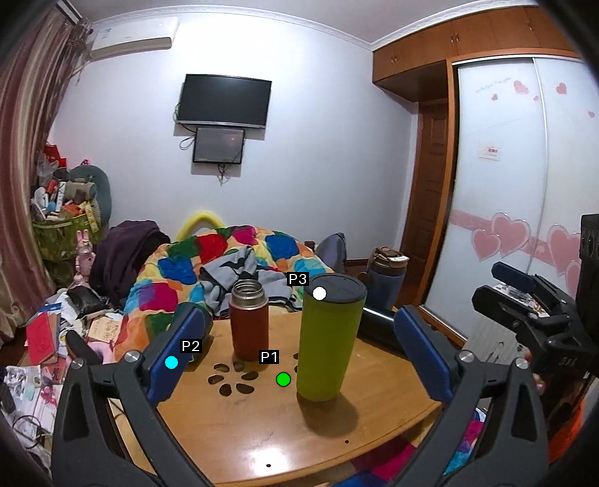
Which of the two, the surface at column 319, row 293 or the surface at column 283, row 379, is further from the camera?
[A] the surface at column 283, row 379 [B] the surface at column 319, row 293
[A]
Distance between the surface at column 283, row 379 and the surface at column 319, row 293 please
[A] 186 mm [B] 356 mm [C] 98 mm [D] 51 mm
[A]
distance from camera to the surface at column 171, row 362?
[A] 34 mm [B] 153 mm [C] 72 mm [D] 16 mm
[C]
